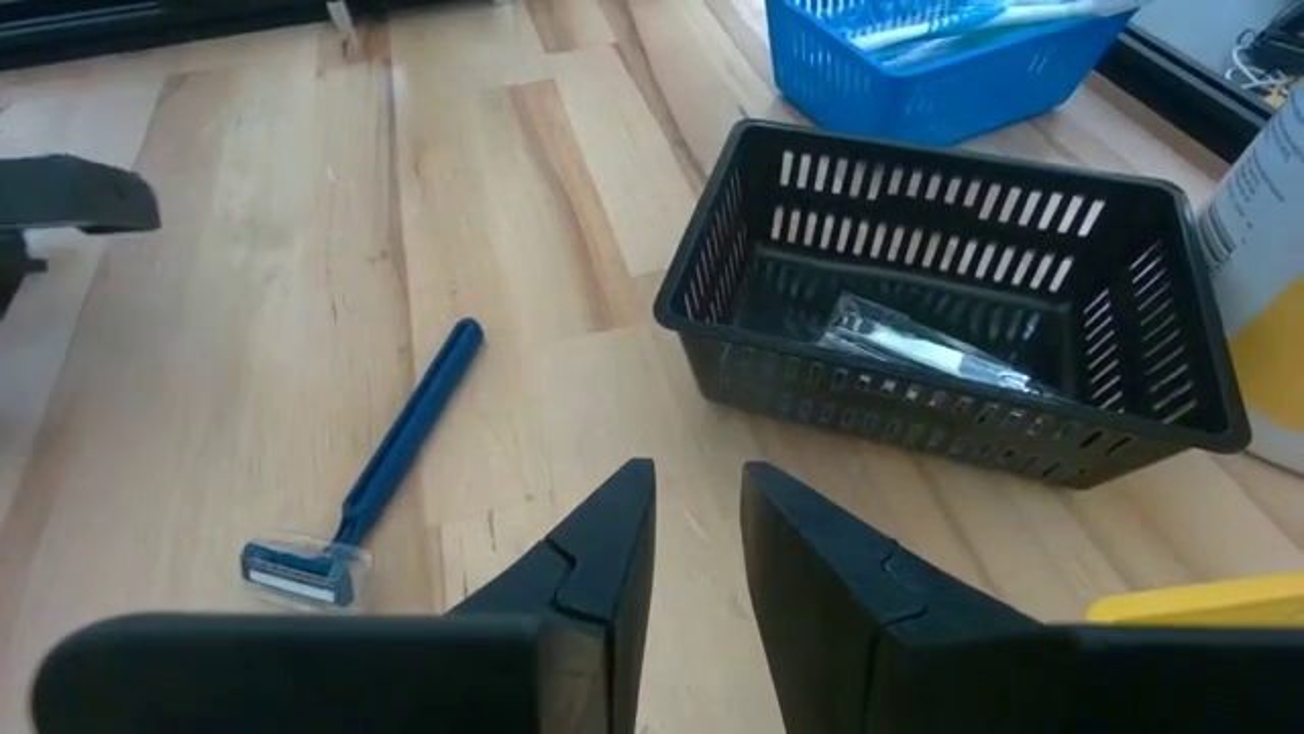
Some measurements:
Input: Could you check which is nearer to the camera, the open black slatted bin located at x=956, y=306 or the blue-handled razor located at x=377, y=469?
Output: the blue-handled razor
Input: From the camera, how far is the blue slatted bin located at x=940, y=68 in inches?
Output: about 11.0 in
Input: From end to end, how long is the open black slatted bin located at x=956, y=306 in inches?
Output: about 6.1 in
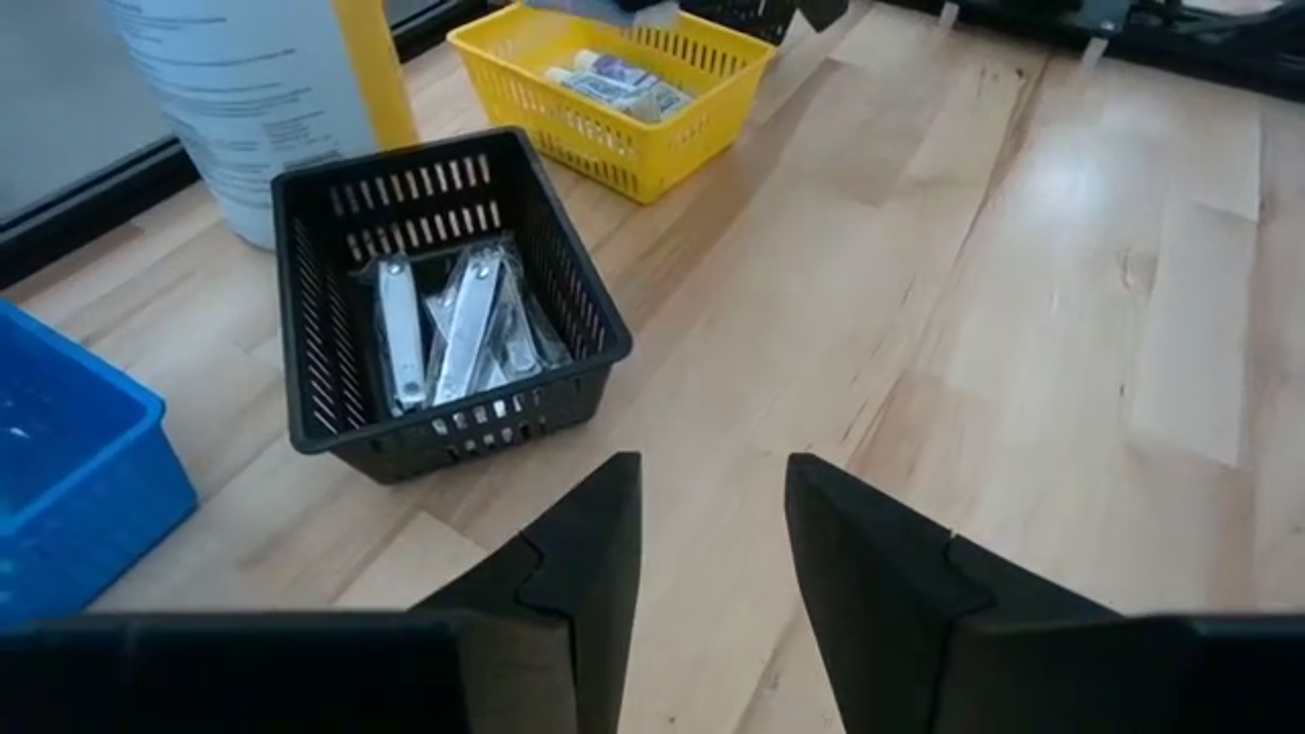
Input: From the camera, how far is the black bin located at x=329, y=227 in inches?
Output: about 11.9 in
